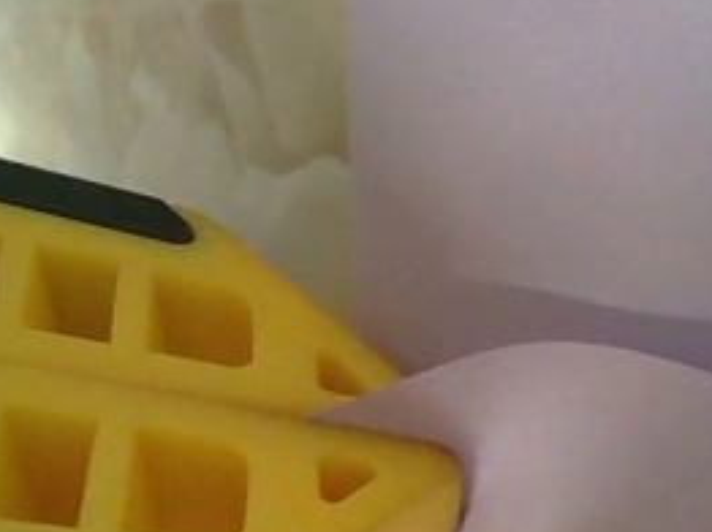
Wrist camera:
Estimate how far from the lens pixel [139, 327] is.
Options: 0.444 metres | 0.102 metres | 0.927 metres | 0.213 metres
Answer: 0.102 metres
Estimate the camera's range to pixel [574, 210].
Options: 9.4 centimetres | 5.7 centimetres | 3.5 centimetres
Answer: 9.4 centimetres
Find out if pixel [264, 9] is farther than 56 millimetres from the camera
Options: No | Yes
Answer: Yes
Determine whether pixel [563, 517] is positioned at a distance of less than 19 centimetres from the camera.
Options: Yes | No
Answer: Yes
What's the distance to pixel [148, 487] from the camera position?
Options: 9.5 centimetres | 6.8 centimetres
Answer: 9.5 centimetres
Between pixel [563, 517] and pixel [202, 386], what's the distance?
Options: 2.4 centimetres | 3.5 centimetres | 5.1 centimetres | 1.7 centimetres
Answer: 3.5 centimetres
